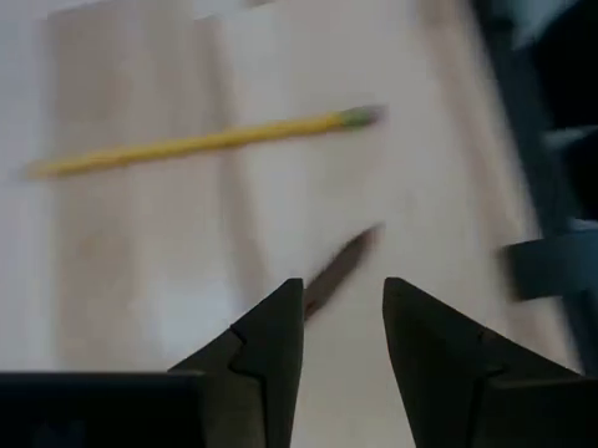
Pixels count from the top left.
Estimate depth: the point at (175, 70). About 22.0 cm.
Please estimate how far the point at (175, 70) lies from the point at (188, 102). About 2.2 cm.
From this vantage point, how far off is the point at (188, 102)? About 21.5 cm.
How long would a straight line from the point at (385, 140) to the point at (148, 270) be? About 13.2 cm.
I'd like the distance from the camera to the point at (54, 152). About 21.5 cm.
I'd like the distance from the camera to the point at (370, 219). About 19.1 cm.
